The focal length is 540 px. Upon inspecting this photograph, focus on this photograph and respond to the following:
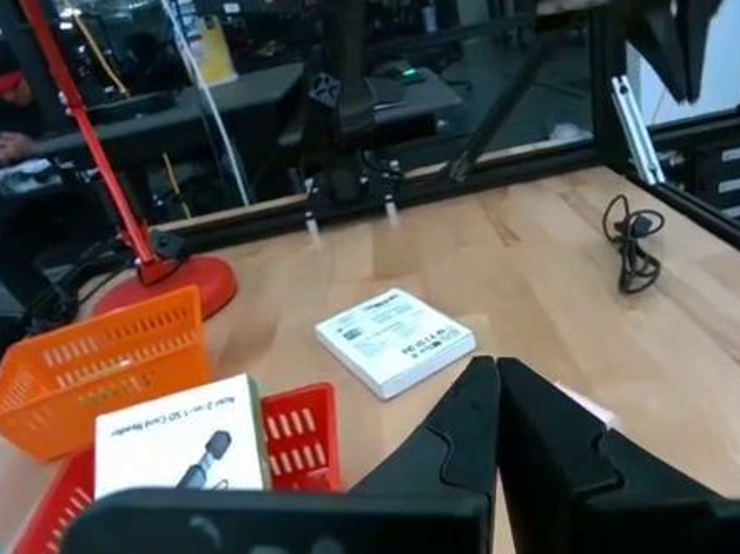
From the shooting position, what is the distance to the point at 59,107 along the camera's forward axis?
1.092m

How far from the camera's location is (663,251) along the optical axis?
0.477m

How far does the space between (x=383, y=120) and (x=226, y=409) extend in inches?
33.56

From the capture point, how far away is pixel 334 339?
0.450 metres

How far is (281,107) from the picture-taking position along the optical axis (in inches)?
41.52

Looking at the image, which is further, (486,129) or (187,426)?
(486,129)

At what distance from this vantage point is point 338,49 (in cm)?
60.9

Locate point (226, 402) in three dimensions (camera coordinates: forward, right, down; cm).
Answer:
(30.8, -7.8, 7.0)

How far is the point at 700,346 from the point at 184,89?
1.167 metres

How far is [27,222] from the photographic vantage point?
2.460m

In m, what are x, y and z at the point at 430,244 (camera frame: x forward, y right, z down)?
(0.619, 0.070, -0.037)

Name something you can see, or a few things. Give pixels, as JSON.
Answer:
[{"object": "black cable", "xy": [632, 242]}]

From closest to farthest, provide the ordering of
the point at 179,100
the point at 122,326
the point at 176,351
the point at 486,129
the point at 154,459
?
the point at 154,459
the point at 176,351
the point at 122,326
the point at 486,129
the point at 179,100

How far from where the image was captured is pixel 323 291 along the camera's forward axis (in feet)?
1.885

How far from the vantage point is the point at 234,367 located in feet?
1.566

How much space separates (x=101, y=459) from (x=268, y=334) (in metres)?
0.224

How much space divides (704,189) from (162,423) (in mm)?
757
